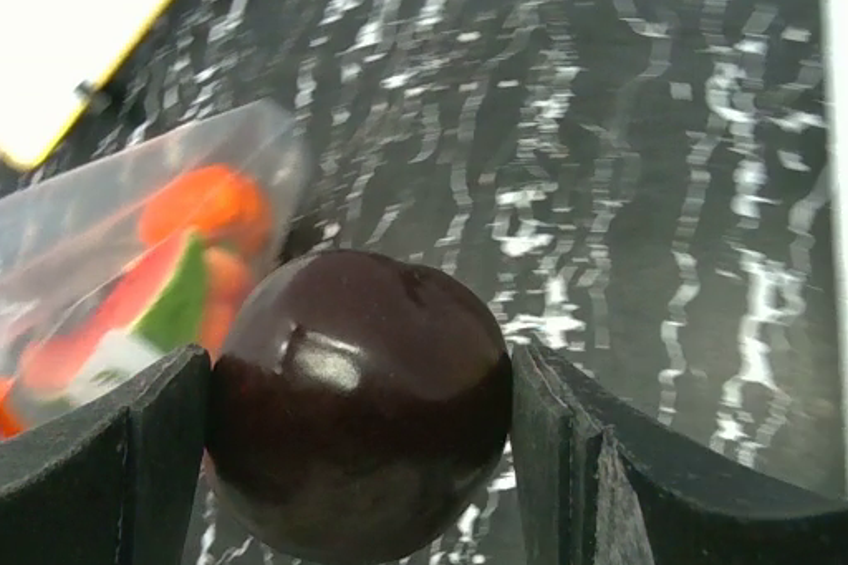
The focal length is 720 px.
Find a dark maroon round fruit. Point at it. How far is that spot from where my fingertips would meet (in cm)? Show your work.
Where the fingertips would meet: pixel (361, 358), depth: about 14.9 cm
Dark maroon round fruit: pixel (358, 418), depth: about 12.5 cm
Forward = object depth - fingertip depth = 12.5 - 14.9 = -2.4 cm
Right of the fingertips: about 0.1 cm
Down from the fingertips: about 0.8 cm
Total distance = sqrt(forward^2 + right^2 + down^2) = sqrt((-2.4)^2 + 0.1^2 + 0.8^2) = 2.5 cm
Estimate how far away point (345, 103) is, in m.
0.498
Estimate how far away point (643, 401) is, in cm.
35.1
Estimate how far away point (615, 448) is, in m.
0.087
